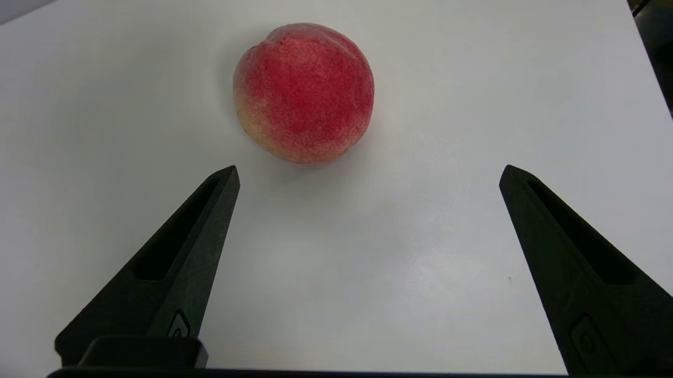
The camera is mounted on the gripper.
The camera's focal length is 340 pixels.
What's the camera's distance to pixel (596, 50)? 24.7cm
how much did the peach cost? Can't tell from the photo.
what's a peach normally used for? It's a fruit that's normally eaten, fresh or in desserts.
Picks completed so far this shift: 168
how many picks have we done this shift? 168 picks have been completed so far this shift.
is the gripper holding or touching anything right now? No, the jaws are open and not holding or touching anything.
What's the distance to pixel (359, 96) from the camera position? 16.0cm
